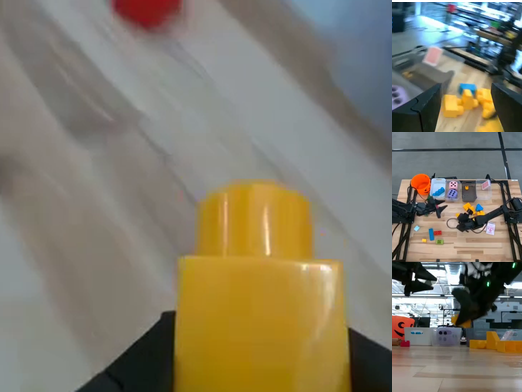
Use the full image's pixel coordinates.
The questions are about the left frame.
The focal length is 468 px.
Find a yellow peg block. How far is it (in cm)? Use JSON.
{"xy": [259, 346], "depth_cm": 8.1}
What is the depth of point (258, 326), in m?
0.08
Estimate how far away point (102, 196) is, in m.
0.21
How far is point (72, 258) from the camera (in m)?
0.19
